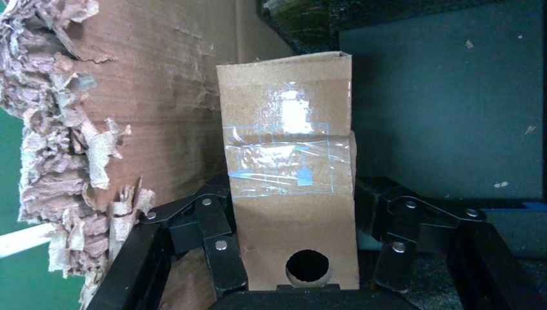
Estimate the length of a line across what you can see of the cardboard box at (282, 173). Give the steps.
True span ~ 5.5 cm
Endpoints: (229, 177), (355, 169)
Span in pixels = sqrt((355 - 229)**2 + (177 - 169)**2) = 126 px
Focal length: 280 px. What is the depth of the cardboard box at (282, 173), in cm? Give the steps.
Depth = focal length * true span / span in pixels = 280 * 5.5 / 126 = 12.2 cm
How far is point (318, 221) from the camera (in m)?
0.122
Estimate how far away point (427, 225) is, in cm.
10.6
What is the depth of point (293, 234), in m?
0.125
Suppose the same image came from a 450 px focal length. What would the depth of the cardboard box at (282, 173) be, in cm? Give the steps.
Depth = focal length * true span / span in pixels = 450 * 5.5 / 126 = 19.6 cm
